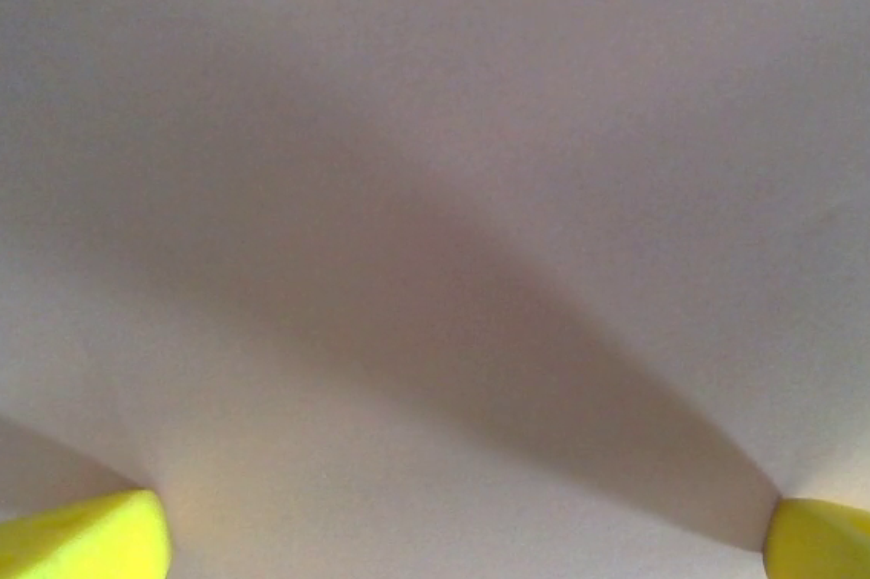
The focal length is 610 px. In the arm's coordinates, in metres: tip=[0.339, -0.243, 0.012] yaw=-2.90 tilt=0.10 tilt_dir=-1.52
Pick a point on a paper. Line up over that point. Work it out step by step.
Paper: pixel (474, 163)
Going straight down, the gripper lands at: (468, 521)
Error right in the picture ≈ 0.000 m
Error up in the picture ≈ 0.056 m
Picture right, in the arm's axes = (cos(yaw), sin(yaw)) = (cos(-2.90), sin(-2.90)) = (-0.971, -0.239)
Picture up, in the arm's axes = (-sin(yaw), cos(yaw)) = (0.239, -0.971)
Move = error right · picture right + error up · picture up = 0.000 · (-0.971, -0.239) + 0.056 · (0.239, -0.971) = (0.013, -0.054) m
New position = tip + move = (0.339, -0.243) + (0.013, -0.054) = (0.352, -0.297) m
Length of the move = √(0.013² + (-0.054)²) = 0.056 m
Already lined up (within 0.02 m)? 0.056 ≥ 0.02, so no
